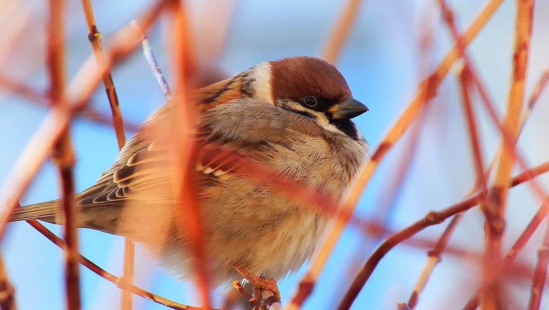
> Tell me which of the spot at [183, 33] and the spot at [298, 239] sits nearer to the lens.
spot at [183, 33]
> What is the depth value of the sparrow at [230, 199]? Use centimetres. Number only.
28.3
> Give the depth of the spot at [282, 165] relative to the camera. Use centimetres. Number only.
28.9
